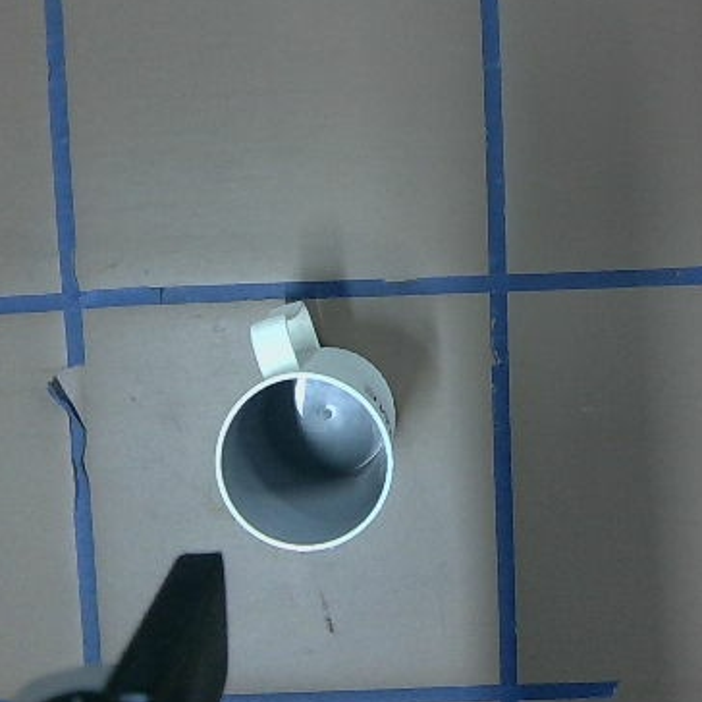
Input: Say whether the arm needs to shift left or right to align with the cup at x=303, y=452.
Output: left
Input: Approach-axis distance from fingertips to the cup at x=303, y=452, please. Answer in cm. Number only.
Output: 33.6
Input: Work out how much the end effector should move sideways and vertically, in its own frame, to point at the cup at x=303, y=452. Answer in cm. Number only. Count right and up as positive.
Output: [-8.2, -9.3]
